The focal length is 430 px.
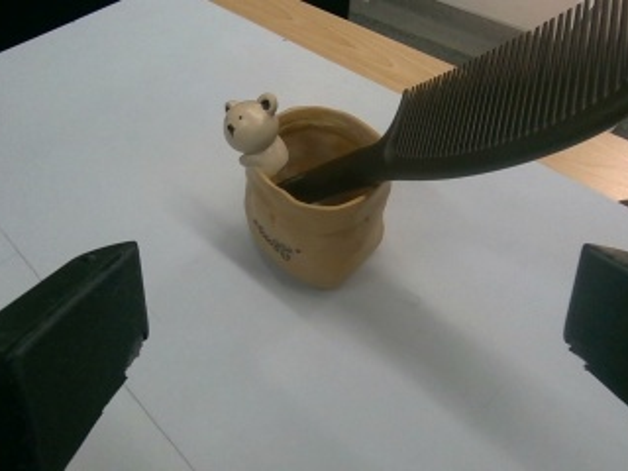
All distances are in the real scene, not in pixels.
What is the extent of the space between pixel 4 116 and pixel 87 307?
39.0 centimetres

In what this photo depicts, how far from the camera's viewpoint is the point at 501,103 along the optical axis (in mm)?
143

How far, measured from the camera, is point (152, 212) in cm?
29.7

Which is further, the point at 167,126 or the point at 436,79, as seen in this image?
the point at 167,126

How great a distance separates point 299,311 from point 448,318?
8.6 cm

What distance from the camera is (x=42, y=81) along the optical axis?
15.49 inches

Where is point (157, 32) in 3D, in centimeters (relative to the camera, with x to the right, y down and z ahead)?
(-16.2, -21.1, 44.1)

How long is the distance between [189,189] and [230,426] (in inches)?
6.63

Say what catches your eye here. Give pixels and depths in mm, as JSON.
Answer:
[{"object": "bear cup", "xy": [316, 226], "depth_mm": 204}]

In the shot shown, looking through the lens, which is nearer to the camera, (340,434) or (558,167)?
(340,434)

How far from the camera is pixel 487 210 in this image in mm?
289

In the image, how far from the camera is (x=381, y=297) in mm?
253

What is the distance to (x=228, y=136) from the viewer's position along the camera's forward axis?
20.4 cm

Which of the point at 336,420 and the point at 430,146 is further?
the point at 336,420

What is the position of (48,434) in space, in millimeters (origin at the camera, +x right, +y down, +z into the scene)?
(-38, 29, 61)

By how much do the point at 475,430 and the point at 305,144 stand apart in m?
0.179

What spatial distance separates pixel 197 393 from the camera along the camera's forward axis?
22.3cm

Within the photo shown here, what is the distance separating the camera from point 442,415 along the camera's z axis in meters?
0.213
